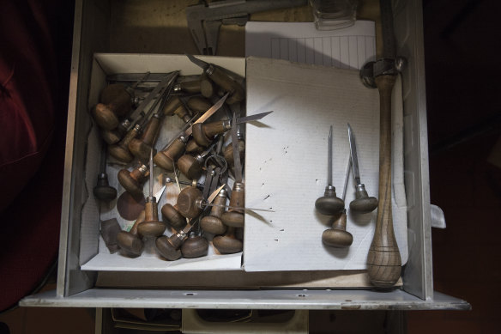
Report the longest visible dimension of the metal drawer edge at <250, 299>. (in metres)
Around 0.47 metres, longest side.
Report the longest visible dimension of the white cardboard box at <265, 170>. (in metres)
Around 0.37 metres, longest side.
Report the longest visible dimension of the metal shaft of tool at <236, 150>. (in metres)
Around 0.08 metres, longest side.
